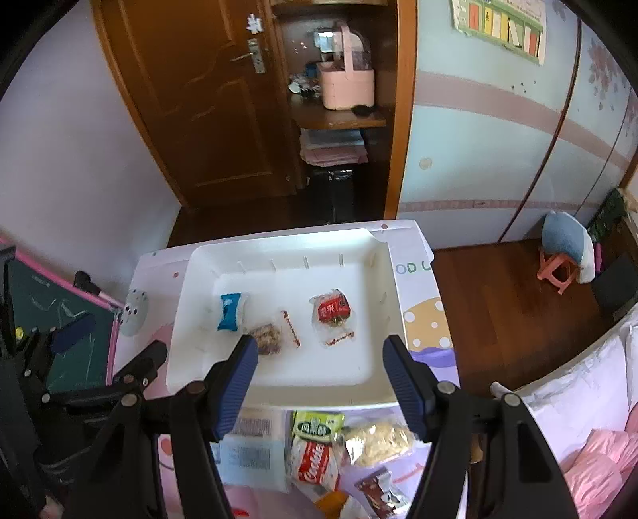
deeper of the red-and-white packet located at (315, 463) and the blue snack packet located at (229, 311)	blue snack packet
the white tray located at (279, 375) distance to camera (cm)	33.8
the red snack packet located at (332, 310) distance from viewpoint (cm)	35.2
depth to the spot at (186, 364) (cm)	30.5
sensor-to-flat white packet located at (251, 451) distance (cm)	24.3
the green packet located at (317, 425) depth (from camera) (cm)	28.3
